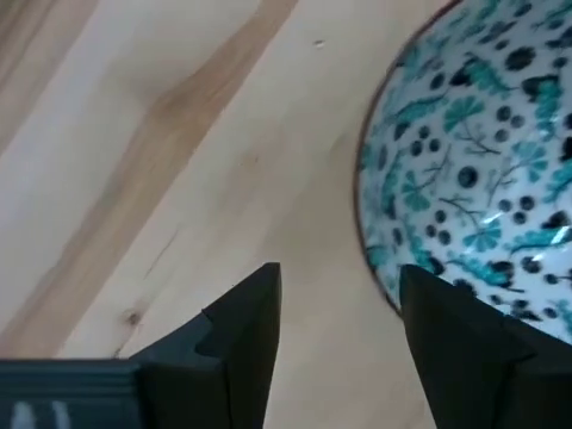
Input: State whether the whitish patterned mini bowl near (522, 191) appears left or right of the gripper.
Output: Right.
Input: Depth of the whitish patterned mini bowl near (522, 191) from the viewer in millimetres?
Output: 161 millimetres.
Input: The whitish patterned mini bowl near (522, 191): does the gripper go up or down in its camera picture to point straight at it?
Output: Up.
